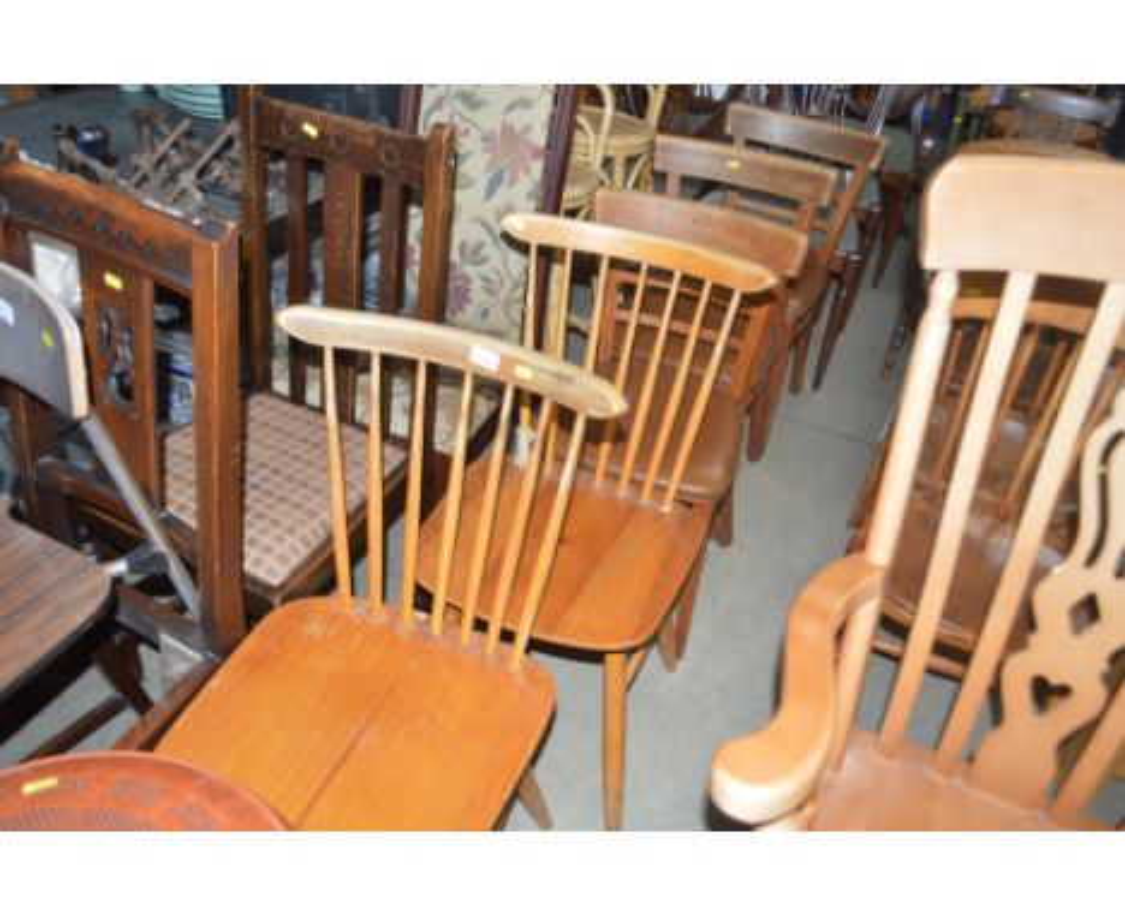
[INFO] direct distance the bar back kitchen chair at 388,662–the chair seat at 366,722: 0.09 meters
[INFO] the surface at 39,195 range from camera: 1.33 meters
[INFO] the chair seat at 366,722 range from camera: 1.33 meters
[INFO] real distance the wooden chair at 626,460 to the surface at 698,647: 0.53 meters
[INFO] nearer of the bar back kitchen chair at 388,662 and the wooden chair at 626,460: the bar back kitchen chair
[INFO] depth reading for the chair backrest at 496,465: 1.36 meters
